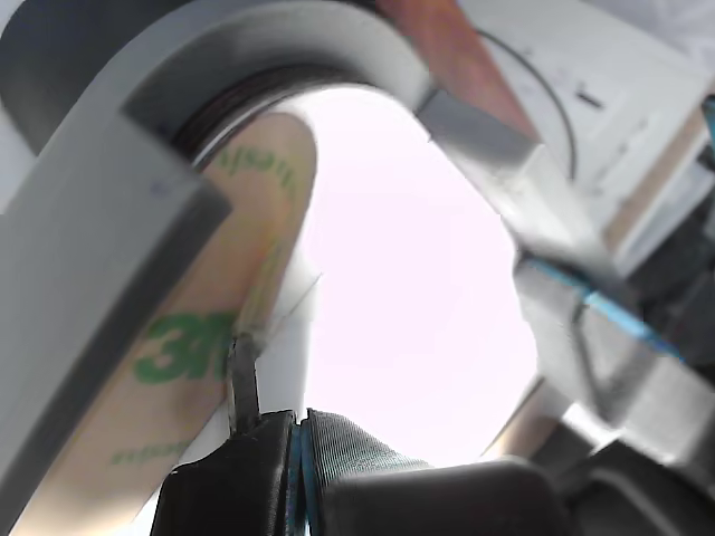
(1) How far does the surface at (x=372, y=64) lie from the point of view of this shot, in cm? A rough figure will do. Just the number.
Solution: 10
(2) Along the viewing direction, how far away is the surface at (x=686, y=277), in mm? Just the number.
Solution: 2043
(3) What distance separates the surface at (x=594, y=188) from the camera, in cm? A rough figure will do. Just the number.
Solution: 170
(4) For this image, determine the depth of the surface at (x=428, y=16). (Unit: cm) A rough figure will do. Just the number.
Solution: 58
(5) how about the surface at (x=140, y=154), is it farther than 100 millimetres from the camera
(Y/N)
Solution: N
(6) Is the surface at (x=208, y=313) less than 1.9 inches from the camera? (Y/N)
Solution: N
